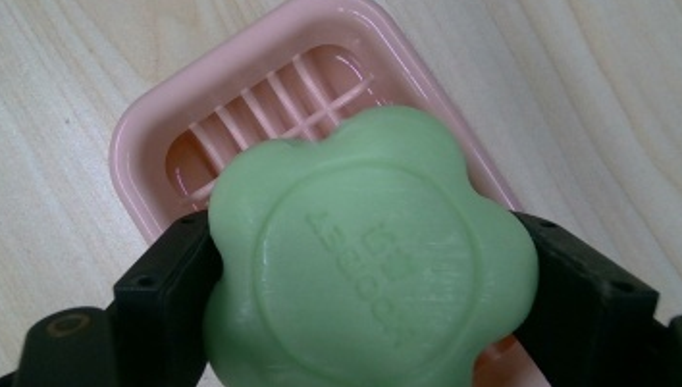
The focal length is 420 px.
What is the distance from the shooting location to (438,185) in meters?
0.07

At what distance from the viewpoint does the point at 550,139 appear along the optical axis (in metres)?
0.14

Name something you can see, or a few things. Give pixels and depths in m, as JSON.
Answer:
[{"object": "green soap", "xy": [365, 270], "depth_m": 0.070}, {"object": "pink dish", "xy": [297, 79], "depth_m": 0.122}]

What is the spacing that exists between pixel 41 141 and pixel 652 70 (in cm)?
20.6

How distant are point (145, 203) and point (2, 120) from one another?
0.254 feet

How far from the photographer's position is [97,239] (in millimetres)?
136

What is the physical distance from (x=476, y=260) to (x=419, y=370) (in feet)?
0.07

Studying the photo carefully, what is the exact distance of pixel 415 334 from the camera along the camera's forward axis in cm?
6.9

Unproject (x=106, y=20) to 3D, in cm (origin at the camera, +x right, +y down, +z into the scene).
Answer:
(-8.0, -5.9, 13.9)

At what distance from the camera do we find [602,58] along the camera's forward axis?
5.66 inches

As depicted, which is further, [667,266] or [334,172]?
[667,266]

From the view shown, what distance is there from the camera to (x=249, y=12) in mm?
140

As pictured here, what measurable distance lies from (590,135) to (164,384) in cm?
14.4

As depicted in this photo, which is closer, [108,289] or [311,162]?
[311,162]

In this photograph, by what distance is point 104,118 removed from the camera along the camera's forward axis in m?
0.14

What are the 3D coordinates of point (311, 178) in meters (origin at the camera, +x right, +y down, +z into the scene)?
(-0.005, -0.003, 0.072)

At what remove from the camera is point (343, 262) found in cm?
7.0

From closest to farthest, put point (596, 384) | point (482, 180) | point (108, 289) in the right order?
point (596, 384), point (482, 180), point (108, 289)
